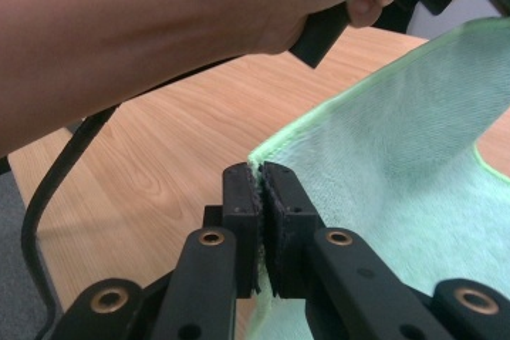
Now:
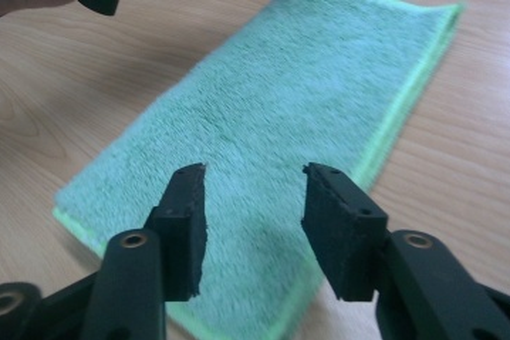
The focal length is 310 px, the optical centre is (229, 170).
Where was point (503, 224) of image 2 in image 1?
out of view
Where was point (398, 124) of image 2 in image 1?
out of view
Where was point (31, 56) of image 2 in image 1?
[189, 146]
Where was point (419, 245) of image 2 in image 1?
on the gripper
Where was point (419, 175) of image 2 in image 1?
out of view
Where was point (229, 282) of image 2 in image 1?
out of view
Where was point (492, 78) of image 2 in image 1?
out of view
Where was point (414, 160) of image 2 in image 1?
out of view
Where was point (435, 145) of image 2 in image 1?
out of view
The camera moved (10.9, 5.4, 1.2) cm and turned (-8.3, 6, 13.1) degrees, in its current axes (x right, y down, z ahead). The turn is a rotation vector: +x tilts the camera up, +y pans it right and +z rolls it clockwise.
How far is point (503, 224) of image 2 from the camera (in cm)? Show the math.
Match in image 1: out of view, so can't triangulate
Depth by eye ~ 12.8 cm
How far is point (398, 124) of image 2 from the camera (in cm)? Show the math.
Match in image 1: out of view, so can't triangulate
Depth by eye ~ 16.6 cm
